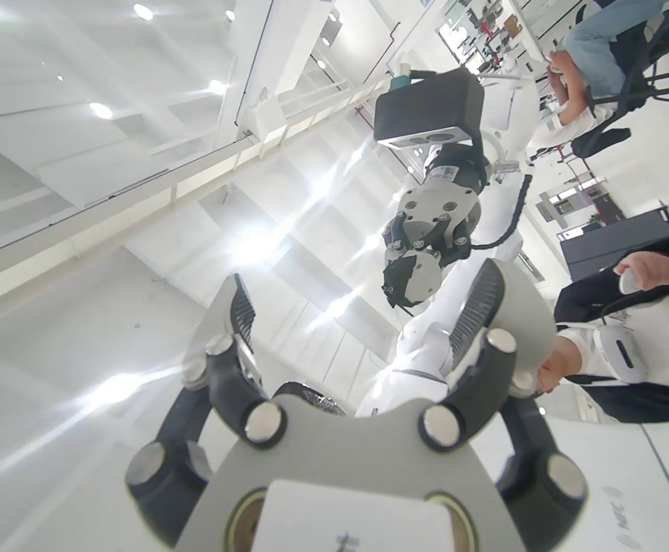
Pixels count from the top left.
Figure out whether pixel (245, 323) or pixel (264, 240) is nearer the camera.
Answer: Comparing how far pixel (264, 240) and pixel (245, 323) are from the camera, the nearer is pixel (245, 323).
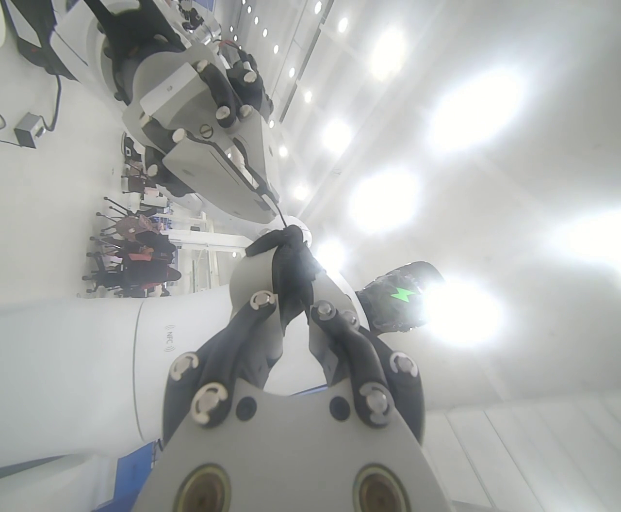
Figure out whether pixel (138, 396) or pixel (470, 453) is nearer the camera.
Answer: Comparing how far pixel (470, 453) and pixel (138, 396) are from the camera, the nearer is pixel (138, 396).
